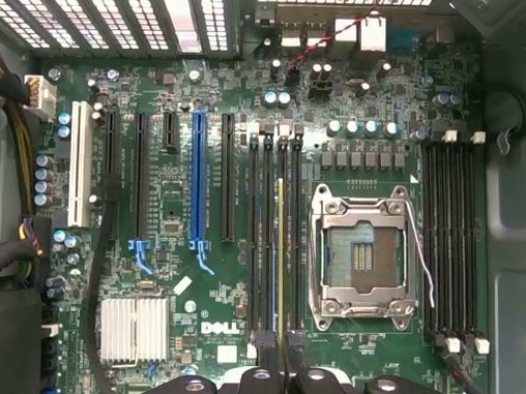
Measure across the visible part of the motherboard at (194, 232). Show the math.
True size: about 26.5 cm
Opposite edges: (53, 243), (431, 216)
Size in pixels = sqrt((431 - 53)^2 + (243 - 216)^2) = 379 px
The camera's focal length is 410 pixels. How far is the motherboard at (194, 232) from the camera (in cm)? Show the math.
Distance = focal length * true size / size in pixels = 410 * 26.5 / 379 = 28.7 cm
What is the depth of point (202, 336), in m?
0.284
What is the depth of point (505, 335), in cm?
27.4
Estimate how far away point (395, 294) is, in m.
0.284
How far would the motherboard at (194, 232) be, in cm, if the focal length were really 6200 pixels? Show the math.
Distance = focal length * true size / size in pixels = 6200 * 26.5 / 379 = 433.5 cm
